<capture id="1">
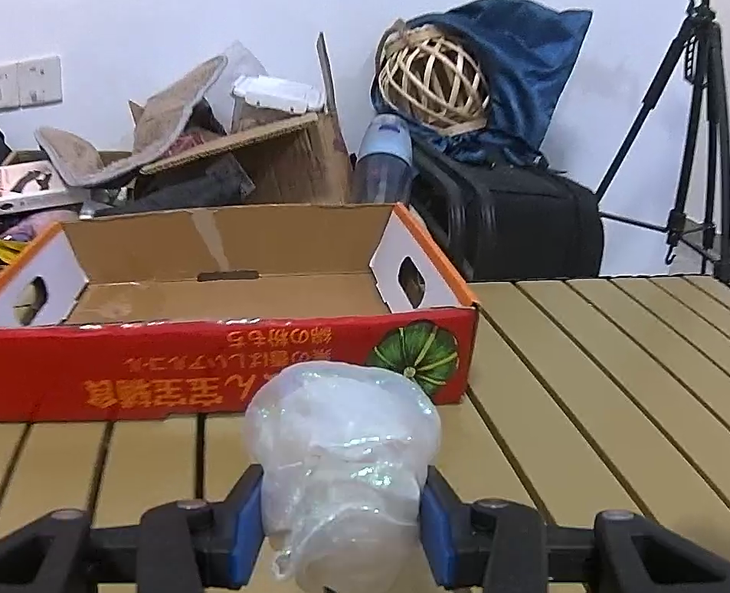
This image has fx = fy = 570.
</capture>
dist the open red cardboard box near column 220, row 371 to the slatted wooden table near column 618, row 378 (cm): 29.2
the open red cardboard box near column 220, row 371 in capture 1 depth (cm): 32.6
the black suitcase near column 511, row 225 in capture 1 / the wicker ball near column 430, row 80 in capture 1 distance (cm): 32.8
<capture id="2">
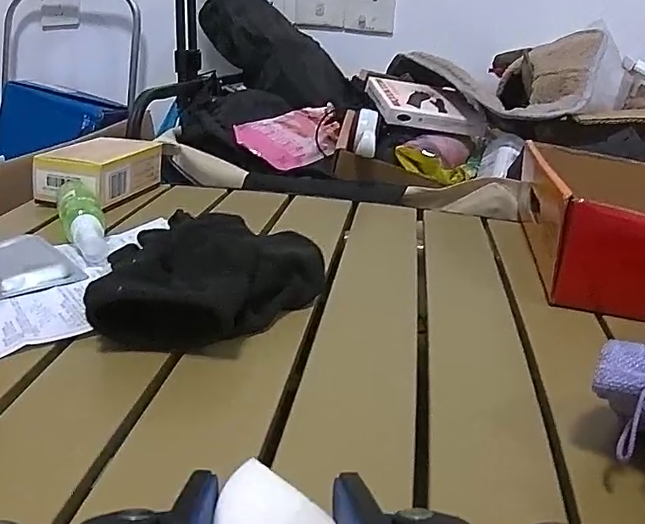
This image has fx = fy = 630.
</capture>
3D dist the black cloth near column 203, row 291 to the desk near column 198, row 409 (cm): 5.7
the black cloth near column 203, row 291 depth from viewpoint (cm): 28.8
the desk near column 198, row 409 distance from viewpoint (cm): 25.9
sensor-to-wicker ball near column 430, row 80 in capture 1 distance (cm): 90.8
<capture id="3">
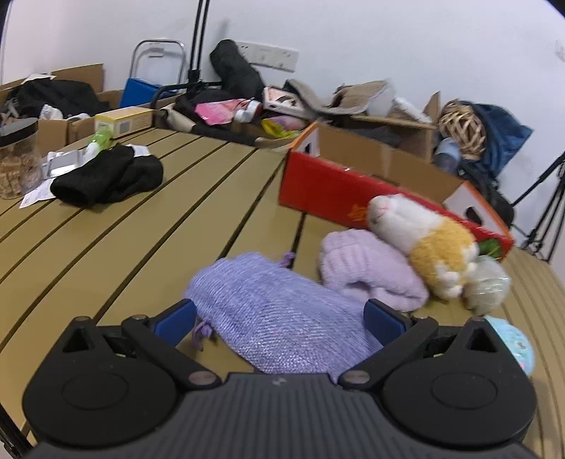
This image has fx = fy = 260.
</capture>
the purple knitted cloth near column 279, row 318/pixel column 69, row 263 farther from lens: pixel column 69, row 263
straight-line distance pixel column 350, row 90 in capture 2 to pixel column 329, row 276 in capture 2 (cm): 48.2
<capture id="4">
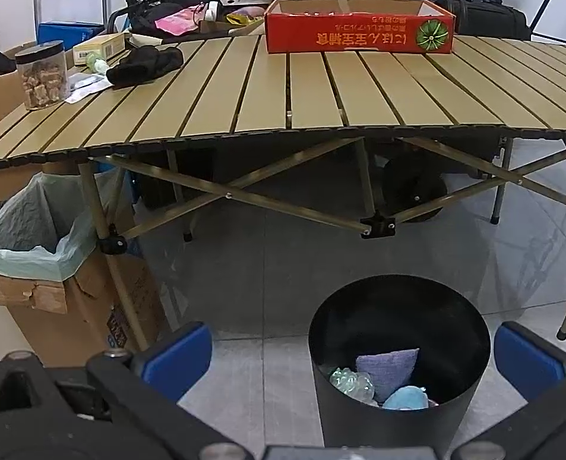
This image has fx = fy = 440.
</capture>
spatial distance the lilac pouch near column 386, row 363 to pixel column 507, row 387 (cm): 27.0
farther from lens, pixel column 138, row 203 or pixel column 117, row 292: pixel column 138, row 203
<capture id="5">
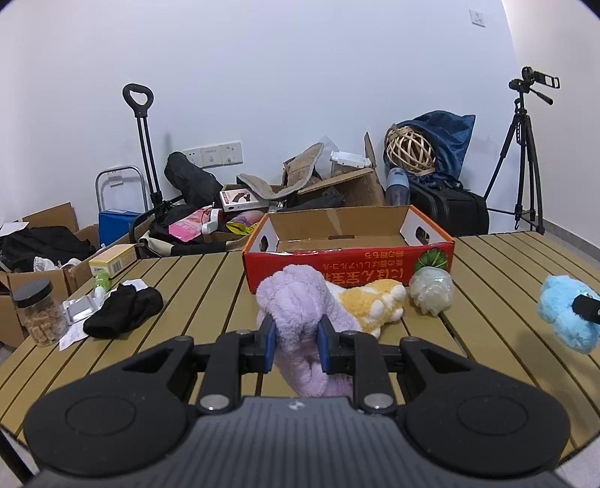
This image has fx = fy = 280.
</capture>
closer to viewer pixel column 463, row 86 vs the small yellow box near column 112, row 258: small yellow box near column 112, row 258
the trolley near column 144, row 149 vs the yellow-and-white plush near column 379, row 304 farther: trolley
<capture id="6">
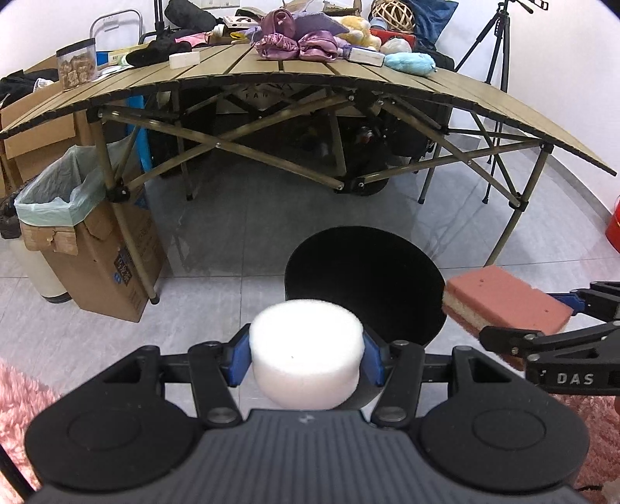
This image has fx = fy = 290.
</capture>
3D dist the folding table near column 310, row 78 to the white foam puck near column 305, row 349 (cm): 26.3
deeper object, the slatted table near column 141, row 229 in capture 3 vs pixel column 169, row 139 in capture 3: pixel column 169, row 139 in capture 3
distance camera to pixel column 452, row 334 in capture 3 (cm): 7.9
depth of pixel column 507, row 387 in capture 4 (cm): 69.5
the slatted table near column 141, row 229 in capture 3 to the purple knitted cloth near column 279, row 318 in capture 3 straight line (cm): 17.1
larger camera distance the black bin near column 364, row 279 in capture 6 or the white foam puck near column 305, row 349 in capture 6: black bin
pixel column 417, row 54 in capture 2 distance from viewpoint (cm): 83.8
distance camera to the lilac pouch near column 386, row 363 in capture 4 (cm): 63.4
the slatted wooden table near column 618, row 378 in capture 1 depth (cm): 40.6
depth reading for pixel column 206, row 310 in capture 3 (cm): 15.1
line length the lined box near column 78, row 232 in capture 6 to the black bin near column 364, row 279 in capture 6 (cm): 50.1
